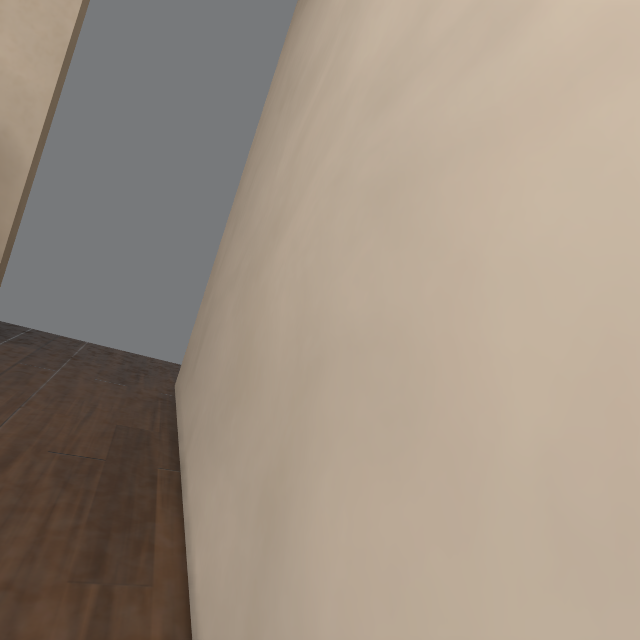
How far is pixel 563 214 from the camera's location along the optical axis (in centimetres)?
23.8

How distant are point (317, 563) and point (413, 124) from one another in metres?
0.44

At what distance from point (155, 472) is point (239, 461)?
0.54 meters

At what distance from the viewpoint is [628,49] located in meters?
0.23

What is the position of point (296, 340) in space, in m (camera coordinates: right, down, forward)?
(-0.033, 0.029, 0.589)

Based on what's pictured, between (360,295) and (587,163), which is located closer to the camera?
(587,163)

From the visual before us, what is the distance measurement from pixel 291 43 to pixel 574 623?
1.92 metres

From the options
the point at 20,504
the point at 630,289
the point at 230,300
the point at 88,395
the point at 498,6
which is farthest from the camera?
the point at 88,395

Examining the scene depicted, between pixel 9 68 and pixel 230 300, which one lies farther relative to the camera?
pixel 9 68

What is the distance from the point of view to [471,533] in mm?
233

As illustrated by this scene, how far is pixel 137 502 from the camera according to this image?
93.3 centimetres

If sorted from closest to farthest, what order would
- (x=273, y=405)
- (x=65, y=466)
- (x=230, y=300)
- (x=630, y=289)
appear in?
(x=630, y=289)
(x=273, y=405)
(x=65, y=466)
(x=230, y=300)

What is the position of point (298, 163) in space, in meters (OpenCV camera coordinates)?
(-0.046, -0.338, 0.908)

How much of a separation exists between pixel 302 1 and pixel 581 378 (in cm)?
203.5

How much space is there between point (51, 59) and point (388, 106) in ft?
5.44

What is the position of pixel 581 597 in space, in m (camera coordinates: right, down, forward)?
(0.108, 0.115, 0.174)

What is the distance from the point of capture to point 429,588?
0.25 m

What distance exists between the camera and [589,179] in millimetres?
229

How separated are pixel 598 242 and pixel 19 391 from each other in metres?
1.58

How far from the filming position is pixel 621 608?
0.16 metres

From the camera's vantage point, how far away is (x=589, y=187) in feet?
0.75

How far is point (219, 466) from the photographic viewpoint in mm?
775

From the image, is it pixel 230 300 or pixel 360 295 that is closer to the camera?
pixel 360 295
